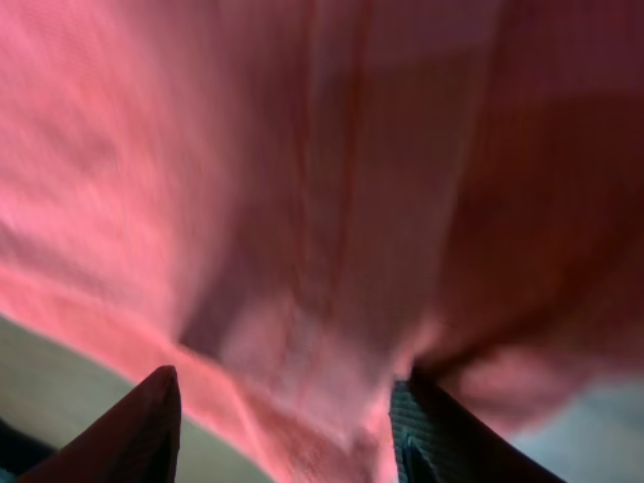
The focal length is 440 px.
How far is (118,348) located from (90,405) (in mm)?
72

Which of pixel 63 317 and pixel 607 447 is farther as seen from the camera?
pixel 63 317

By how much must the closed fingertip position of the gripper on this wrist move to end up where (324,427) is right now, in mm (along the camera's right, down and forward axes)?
(9, 17, 26)

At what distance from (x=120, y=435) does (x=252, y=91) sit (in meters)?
0.06

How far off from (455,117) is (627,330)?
0.05 metres

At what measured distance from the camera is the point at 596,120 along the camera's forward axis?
0.06 m

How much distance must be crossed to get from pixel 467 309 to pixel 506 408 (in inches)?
1.11

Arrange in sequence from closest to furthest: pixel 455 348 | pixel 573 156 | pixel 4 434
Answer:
1. pixel 573 156
2. pixel 455 348
3. pixel 4 434

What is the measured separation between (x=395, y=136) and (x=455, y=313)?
37mm

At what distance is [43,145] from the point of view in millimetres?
92

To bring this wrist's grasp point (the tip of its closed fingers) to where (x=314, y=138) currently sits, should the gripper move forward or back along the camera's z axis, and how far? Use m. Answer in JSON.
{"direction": "back", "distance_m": 0.020}

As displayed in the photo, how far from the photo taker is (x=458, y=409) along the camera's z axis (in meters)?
0.08

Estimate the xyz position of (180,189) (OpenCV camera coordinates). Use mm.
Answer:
(-30, -11, 90)

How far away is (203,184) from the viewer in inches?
3.44

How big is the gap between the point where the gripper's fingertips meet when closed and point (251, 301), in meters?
0.02

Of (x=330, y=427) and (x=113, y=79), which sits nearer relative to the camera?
(x=113, y=79)

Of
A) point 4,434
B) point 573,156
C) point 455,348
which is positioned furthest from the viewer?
point 4,434

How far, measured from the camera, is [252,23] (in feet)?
0.22

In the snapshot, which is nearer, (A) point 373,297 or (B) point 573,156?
(B) point 573,156

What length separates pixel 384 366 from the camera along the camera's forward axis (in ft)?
0.33

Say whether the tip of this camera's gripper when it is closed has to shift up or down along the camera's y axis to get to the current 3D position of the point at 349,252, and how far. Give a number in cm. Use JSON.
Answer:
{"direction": "up", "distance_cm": 3.2}

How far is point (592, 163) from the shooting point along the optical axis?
0.220 ft

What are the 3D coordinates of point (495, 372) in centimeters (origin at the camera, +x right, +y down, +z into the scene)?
(3.5, 2.6, 9.1)

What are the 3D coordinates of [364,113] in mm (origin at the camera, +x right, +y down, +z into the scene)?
(6, -20, 69)

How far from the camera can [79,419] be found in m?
0.20

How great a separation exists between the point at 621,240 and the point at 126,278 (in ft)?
0.34

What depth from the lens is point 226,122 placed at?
78 mm
